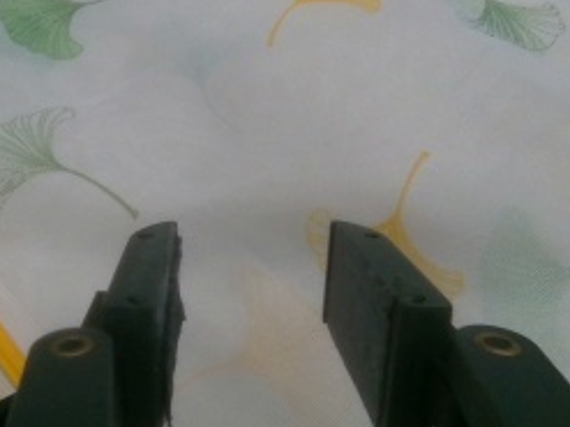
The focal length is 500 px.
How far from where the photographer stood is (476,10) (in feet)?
0.777

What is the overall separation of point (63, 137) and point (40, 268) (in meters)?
0.049

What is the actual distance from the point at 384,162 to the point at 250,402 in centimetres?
9.9

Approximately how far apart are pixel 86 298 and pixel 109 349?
0.089m

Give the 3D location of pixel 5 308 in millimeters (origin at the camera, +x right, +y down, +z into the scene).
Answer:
(-83, 28, 138)

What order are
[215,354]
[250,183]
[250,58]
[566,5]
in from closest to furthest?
[215,354]
[250,183]
[250,58]
[566,5]

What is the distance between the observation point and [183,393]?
0.460 feet

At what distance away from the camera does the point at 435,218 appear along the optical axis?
0.186 m

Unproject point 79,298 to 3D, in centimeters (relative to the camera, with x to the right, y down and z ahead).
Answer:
(-6.3, 2.6, 14.5)

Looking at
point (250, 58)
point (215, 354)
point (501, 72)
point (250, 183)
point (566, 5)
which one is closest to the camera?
point (215, 354)

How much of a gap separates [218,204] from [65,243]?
0.052m

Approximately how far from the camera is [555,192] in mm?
202

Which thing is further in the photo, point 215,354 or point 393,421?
point 215,354

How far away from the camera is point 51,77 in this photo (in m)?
0.177

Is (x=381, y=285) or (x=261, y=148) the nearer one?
(x=381, y=285)

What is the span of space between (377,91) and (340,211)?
57mm

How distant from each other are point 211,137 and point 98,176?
0.043 meters

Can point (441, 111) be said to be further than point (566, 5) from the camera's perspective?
No

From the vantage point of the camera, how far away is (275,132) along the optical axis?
18.7 cm

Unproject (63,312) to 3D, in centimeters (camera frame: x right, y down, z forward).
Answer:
(-6.7, 3.0, 14.2)

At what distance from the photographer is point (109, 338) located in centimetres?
6.7

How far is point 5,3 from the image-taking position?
0.188 m

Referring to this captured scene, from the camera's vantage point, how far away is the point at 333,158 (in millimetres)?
188
